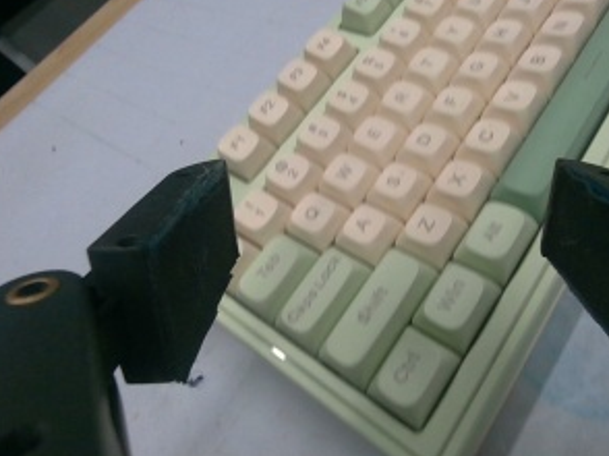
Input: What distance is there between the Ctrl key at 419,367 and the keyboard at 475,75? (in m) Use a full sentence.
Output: The actual distance between the Ctrl key at 419,367 and the keyboard at 475,75 is close to 0.105 m.
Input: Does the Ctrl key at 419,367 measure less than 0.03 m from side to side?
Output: Yes.
